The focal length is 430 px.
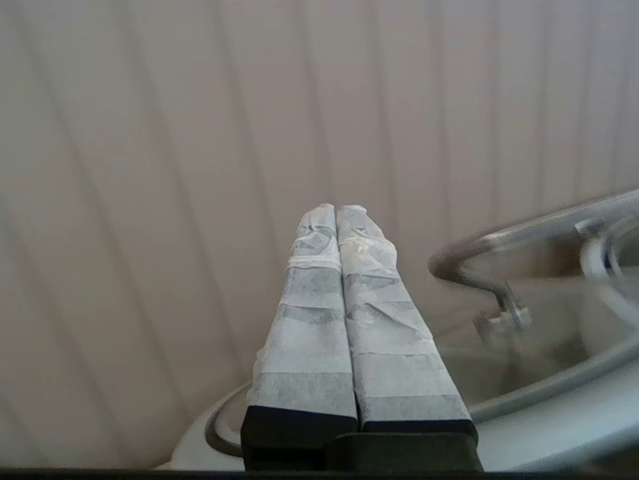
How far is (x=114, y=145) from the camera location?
0.38 metres

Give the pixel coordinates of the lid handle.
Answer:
[447,263]

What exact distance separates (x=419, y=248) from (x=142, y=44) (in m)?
0.39

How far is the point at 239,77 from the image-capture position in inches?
15.90

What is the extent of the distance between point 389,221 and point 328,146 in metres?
0.13

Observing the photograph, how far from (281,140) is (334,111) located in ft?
0.21

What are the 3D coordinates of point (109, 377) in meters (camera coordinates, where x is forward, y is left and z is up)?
(0.449, 0.226, -0.148)

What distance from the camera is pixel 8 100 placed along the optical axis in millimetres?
334

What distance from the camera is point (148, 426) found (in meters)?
0.48

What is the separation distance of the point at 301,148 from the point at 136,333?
0.864 feet

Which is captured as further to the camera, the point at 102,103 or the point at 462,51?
the point at 462,51

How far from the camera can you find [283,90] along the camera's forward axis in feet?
1.40

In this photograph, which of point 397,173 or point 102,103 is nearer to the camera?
point 102,103

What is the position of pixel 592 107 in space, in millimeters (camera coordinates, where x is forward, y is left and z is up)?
(606, -373, 181)

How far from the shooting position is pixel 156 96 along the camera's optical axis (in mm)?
380

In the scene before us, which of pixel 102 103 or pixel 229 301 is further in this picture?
pixel 229 301

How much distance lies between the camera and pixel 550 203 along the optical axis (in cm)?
63.5

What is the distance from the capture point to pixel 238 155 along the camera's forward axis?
430 millimetres
